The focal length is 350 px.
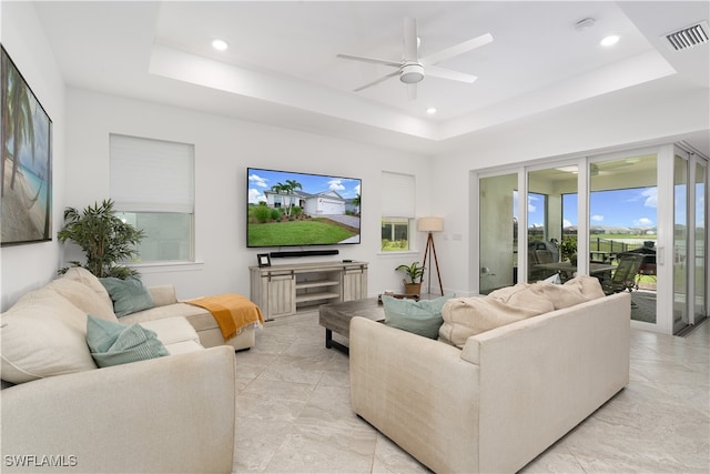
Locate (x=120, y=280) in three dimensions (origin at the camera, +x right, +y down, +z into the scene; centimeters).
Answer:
(-217, 40, 321)

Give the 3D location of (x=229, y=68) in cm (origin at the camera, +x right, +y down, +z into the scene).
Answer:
(-138, -184, 379)

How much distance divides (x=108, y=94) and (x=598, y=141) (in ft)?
19.2

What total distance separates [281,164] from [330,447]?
3.92 meters

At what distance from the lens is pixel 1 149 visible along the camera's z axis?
5.41 ft

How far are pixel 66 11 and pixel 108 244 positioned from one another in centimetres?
203

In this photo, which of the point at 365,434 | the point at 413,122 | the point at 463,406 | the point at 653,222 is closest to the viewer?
the point at 463,406

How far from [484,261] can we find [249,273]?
4.05m

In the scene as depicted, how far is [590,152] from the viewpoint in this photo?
182 inches

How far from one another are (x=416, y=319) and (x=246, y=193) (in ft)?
11.3

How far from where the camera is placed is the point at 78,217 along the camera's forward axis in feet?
11.6

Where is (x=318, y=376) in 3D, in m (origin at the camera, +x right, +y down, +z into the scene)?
(-0.30, 1.16, 2.88)

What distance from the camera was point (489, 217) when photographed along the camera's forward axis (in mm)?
6105

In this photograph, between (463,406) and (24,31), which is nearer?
(463,406)

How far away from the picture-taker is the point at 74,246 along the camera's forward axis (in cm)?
365

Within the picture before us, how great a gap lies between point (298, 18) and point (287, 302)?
324cm

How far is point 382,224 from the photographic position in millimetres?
6297

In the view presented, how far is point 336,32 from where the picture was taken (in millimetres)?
3229

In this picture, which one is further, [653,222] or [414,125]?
[414,125]

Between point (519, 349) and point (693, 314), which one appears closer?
point (519, 349)

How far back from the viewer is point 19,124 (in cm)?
192

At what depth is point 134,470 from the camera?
1.38m

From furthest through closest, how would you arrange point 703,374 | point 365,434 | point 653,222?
point 653,222 → point 703,374 → point 365,434
